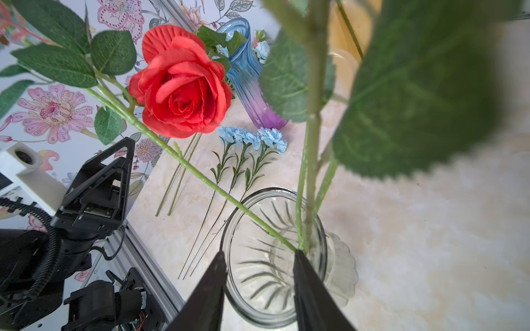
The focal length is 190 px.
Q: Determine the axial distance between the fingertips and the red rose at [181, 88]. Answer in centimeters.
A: 9.0 centimeters.
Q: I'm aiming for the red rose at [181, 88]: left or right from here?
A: Left.
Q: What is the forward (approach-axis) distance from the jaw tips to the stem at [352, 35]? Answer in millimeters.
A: 205 millimeters.
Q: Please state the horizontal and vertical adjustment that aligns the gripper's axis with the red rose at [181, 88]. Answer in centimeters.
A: Left: 6.2 centimeters, then up: 6.9 centimeters.
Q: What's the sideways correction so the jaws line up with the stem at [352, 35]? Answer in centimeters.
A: Right: 11.3 centimeters.
